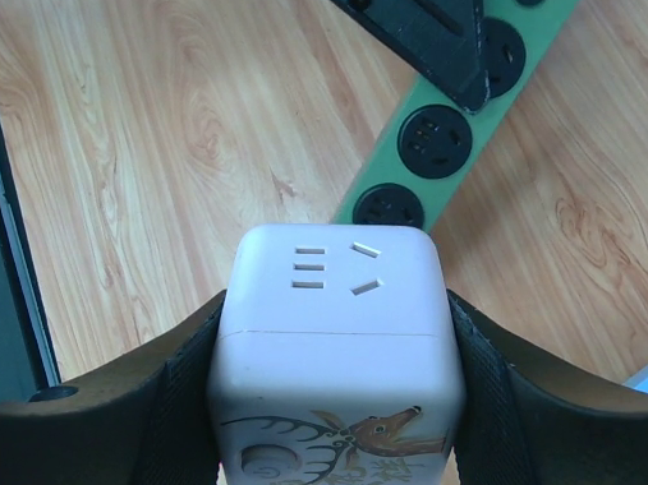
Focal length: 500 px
Pixel [499, 29] is how far from pixel [124, 289], in inches?
Answer: around 11.5 inches
For pixel [124, 289] and pixel [522, 198], whose distance to the camera is larger?
Answer: pixel [124, 289]
What is the distance between the camera and pixel [554, 211], in inches?
Answer: around 11.4 inches
Is pixel [37, 345] more than 9 inches from where the picture was taken? Return a boolean.
Answer: true
Camera distance of pixel [499, 29], in inches?
Answer: around 8.3 inches
From pixel [37, 345], how far is pixel [522, 198], in inches?
Answer: around 13.9 inches
Give me the range from the camera to pixel [361, 480]. (in inches)
Answer: around 4.5 inches
